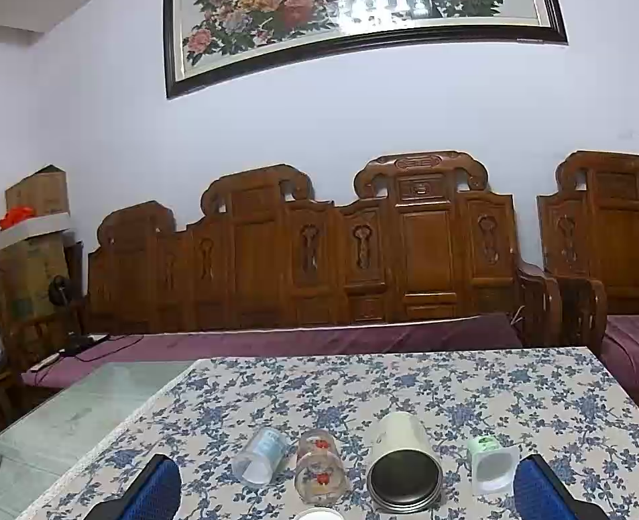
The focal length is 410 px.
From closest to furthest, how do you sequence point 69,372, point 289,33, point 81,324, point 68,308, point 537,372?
point 537,372 < point 69,372 < point 289,33 < point 68,308 < point 81,324

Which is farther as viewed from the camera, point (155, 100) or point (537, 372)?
point (155, 100)

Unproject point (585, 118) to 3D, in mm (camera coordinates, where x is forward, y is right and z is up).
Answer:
(1362, 1041, 635)

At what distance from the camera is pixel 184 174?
1.893 m

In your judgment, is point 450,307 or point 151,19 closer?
point 450,307

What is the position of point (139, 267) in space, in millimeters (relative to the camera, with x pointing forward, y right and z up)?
(1949, -902, -6)

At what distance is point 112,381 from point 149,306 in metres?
0.958

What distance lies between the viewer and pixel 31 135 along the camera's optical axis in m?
2.191

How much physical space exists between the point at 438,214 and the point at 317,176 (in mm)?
519

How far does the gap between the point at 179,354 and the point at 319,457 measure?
1.151 meters

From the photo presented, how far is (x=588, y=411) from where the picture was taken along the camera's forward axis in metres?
0.549

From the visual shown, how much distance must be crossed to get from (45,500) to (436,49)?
1.857 metres

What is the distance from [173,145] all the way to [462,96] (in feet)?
4.339

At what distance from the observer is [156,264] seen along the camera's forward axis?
1.919 meters

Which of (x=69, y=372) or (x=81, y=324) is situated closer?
(x=69, y=372)

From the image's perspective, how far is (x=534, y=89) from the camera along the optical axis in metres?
1.413

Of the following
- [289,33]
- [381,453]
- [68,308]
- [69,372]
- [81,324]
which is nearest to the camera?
[381,453]

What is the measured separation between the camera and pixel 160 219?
1.931 meters

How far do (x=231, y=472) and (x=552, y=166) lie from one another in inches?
60.80

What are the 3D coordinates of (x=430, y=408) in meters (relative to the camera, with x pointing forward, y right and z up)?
(0.661, 0.191, -0.252)

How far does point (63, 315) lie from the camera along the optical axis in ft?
6.057

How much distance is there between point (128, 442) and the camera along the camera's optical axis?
25.71 inches

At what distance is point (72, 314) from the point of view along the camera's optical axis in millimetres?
1883
